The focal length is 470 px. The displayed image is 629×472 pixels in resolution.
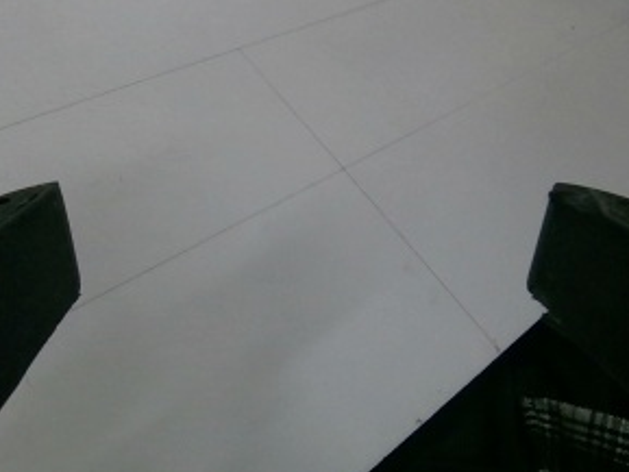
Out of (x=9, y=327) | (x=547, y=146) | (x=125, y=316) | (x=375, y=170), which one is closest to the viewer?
(x=9, y=327)

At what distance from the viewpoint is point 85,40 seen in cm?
23.1

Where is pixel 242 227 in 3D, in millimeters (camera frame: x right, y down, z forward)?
(-31, -4, 200)

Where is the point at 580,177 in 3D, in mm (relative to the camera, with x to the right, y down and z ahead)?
(143, -32, 270)

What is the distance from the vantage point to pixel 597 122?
298 mm

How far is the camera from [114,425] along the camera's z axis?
14.9cm

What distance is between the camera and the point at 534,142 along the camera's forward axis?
27.5 cm

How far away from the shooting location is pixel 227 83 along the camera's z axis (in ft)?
0.788

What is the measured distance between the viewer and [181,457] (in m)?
0.150

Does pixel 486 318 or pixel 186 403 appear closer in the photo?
pixel 186 403

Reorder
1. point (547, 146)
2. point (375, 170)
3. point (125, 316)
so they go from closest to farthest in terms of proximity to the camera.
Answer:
1. point (125, 316)
2. point (375, 170)
3. point (547, 146)

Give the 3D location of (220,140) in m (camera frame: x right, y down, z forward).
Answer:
(-0.045, -0.045, 0.221)

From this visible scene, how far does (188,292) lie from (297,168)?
8.1 cm

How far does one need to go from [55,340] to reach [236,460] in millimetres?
75

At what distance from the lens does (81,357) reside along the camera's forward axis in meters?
0.156

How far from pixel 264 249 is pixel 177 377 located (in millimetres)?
63

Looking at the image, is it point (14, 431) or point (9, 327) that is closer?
point (9, 327)

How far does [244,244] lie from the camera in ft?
0.643

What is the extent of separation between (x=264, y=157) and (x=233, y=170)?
17mm

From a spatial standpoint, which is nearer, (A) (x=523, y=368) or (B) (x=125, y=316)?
(B) (x=125, y=316)

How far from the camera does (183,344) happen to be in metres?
0.168

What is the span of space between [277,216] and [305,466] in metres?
0.101

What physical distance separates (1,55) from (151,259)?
13.3cm
